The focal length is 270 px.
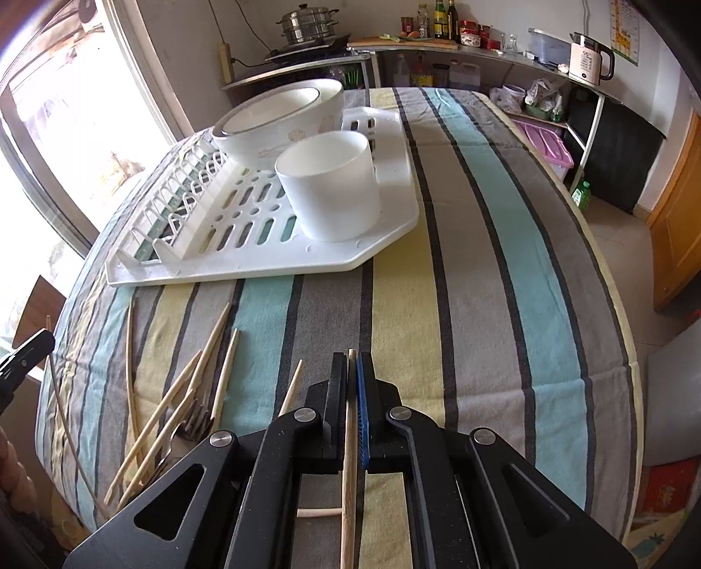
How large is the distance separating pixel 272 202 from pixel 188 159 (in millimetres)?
285

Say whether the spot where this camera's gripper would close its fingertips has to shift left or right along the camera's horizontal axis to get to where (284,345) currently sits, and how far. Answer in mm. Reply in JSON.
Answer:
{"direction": "left", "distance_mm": 44}

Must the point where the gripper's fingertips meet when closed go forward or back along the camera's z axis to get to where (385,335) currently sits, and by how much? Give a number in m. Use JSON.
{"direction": "forward", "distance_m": 0.039}

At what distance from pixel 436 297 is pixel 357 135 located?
5.03 inches

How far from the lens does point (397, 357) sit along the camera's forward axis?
0.523ft

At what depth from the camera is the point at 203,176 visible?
1.074 ft

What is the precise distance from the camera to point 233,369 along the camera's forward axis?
0.17 meters

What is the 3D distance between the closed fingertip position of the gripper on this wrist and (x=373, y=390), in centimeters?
4.5

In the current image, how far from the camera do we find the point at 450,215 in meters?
0.21

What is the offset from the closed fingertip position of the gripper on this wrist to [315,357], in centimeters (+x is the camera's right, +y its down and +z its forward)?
(-2.2, 0.4, 3.8)

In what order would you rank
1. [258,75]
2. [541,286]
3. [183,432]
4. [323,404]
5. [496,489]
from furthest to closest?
[258,75]
[541,286]
[183,432]
[323,404]
[496,489]

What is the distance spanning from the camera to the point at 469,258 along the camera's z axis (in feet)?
0.61

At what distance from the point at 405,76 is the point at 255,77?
28.79 inches

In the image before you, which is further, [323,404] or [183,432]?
[183,432]

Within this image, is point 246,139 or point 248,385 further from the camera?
point 246,139

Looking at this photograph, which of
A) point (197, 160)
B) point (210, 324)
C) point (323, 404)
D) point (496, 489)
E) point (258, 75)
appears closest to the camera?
point (496, 489)

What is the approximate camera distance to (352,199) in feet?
0.56

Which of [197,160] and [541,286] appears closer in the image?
[541,286]

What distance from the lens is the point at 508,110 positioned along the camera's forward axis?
0.93 m

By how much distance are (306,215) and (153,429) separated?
209 mm

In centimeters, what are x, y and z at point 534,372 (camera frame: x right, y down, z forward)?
(11.8, 5.0, 13.6)

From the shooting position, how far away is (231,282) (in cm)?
21.2

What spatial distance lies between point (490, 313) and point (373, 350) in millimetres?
82

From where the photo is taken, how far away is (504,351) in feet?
0.48

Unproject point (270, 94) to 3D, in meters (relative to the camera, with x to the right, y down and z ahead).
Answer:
(-0.101, -0.259, 0.269)

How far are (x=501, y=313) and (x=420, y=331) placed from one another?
0.06 metres

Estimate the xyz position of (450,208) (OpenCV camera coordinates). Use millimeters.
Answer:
(89, -75, 216)
